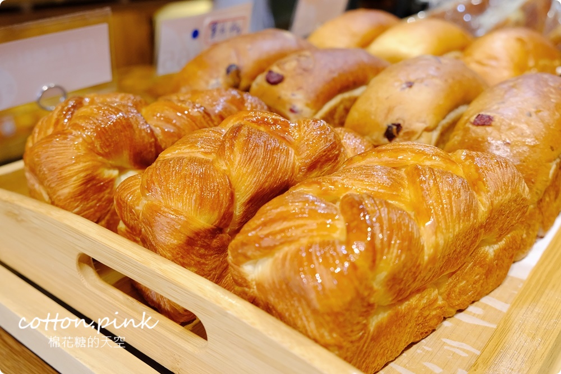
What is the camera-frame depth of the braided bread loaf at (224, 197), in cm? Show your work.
Opposite edges: (322, 120), (180, 266)
True size parallel to the image plane ≈ 13.8 cm
Size in the image = √((322 − 180)² + (266 − 120)²) = 204 px
Focal length ≈ 500 px
Distance = focal length × true size ÷ size in the image = 500 × 13.8 ÷ 204 = 33.8 cm
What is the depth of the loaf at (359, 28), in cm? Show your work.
Opposite edges: (307, 39), (399, 19)
True size parallel to the image plane ≈ 15.0 cm
Size in the image = √((399 − 307)² + (39 − 19)²) = 94 px
Distance = focal length × true size ÷ size in the image = 500 × 15.0 ÷ 94 = 79.8 cm
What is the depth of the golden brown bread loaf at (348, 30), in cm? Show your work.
Opposite edges: (307, 39), (399, 19)
True size parallel to the image plane ≈ 15.0 cm
Size in the image = √((399 − 307)² + (39 − 19)²) = 94 px
Distance = focal length × true size ÷ size in the image = 500 × 15.0 ÷ 94 = 79.8 cm
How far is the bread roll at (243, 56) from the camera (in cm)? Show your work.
Opposite edges: (174, 92), (313, 46)
True size parallel to the image plane ≈ 18.2 cm
Size in the image = √((313 − 174)² + (92 − 46)²) = 146 px
Distance = focal length × true size ÷ size in the image = 500 × 18.2 ÷ 146 = 62.3 cm
